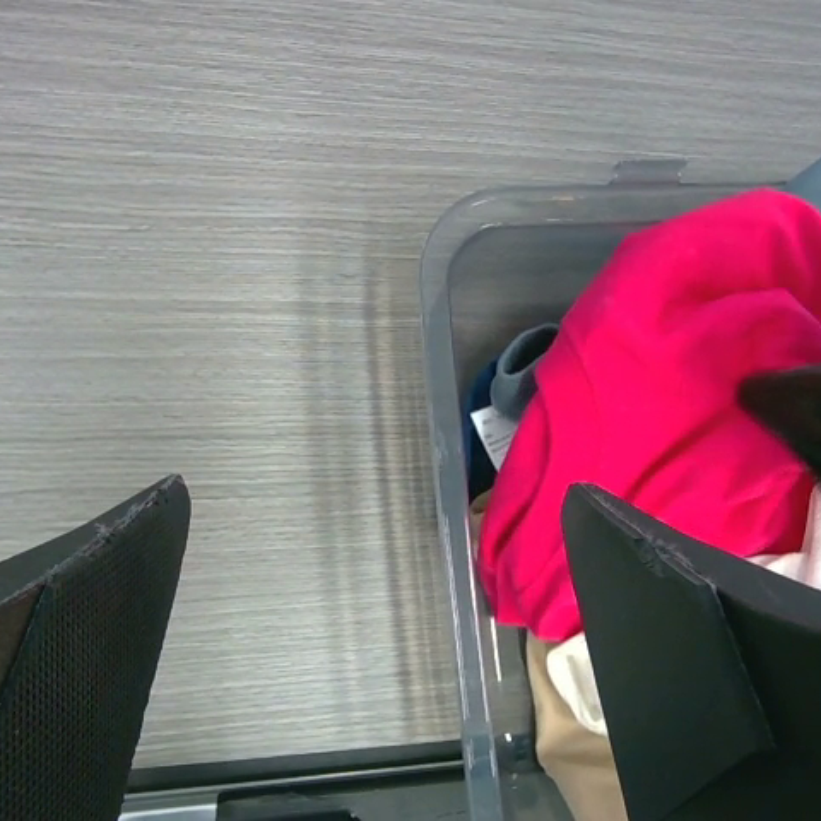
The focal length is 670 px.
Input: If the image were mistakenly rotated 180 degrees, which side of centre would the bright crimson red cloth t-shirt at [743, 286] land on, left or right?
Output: left
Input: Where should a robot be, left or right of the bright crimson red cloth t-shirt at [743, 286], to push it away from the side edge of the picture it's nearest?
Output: right
